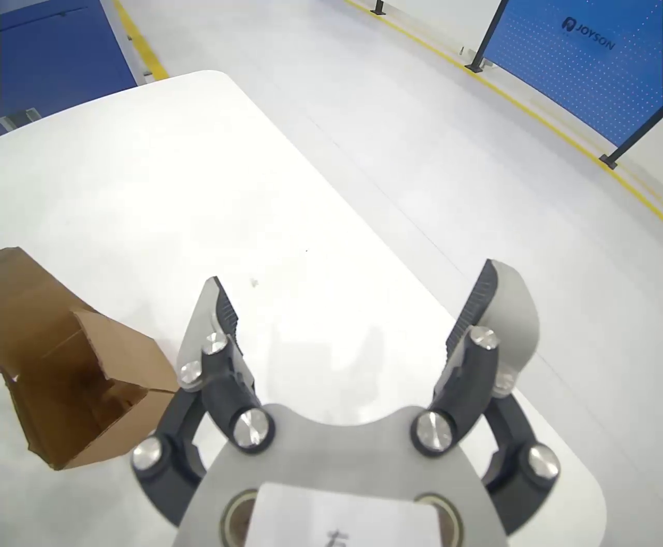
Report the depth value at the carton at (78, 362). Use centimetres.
20.0
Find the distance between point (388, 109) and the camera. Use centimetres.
182.3
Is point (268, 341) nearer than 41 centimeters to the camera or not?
Yes
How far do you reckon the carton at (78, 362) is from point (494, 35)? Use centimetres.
327.6
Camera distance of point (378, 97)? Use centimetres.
188.8
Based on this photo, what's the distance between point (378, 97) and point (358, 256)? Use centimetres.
199.7
